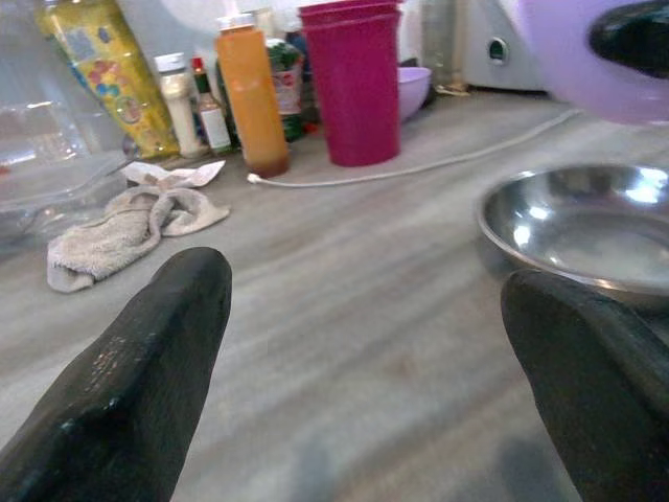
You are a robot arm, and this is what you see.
Question: Check whether the distance from the camera to the steel bowl at pixel (579, 224) exceeds 0.4m.
Options: No | Yes
Answer: No

Question: Let me know the depth of point (404, 221).
Options: 0.072m | 0.120m | 0.336m | 0.201m
Answer: 0.336m

Question: Please verify whether the lens is less than 0.7m from point (129, 261).
Options: Yes | No
Answer: Yes

Question: From where the camera stands, is point (533, 247) or point (385, 448) closer?
Options: point (385, 448) | point (533, 247)
Answer: point (385, 448)

Question: Verify: point (594, 45) has smaller depth from the camera than point (340, 374).
Options: No | Yes
Answer: Yes

Question: What distance is there between the steel bowl at pixel (579, 224) and point (340, 374)?
Options: 0.325m | 0.193m | 0.548m
Answer: 0.193m

